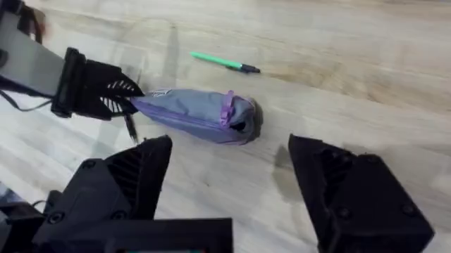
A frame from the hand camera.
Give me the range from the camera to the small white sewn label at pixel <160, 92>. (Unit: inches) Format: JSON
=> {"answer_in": 17.7}
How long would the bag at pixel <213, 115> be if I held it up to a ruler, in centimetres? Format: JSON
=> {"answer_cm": 17.1}
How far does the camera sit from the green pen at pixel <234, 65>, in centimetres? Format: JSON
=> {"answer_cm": 45.3}
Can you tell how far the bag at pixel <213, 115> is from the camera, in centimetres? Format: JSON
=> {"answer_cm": 37.5}
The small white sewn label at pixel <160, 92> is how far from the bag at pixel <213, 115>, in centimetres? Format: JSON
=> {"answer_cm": 12.9}
